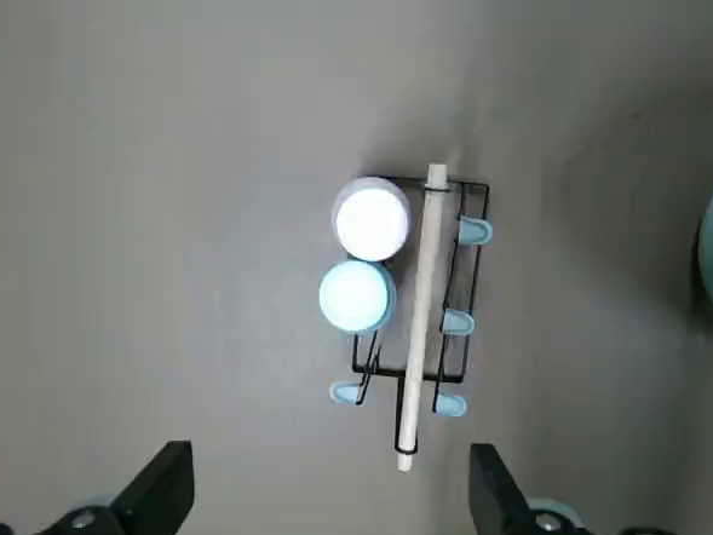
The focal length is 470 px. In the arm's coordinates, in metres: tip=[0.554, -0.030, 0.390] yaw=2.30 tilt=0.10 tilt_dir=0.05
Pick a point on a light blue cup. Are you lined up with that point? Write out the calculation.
Light blue cup: at (358, 291)
Spot straight below the gripper: (372, 301)
Offset right in the image ≈ -0.011 m
Offset up in the image ≈ 0.009 m
Image right, in the arm's axes = (cos(yaw), sin(yaw)) = (cos(2.30), sin(2.30)) = (-0.666, 0.746)
Image up, in the arm's axes = (-sin(yaw), cos(yaw)) = (-0.746, -0.666)
Move = offset right × image right + offset up × image up = -0.011 × (-0.666, 0.746) + 0.009 × (-0.746, -0.666) = (0.001, -0.014) m
Goal = tip + move = (0.554, -0.030) + (0.001, -0.014) = (0.555, -0.044) m
Distance to move = √(0.001² + (-0.014)²) = 0.014 m
Lined up (within 0.02 m)? 0.014 < 0.02, so yes
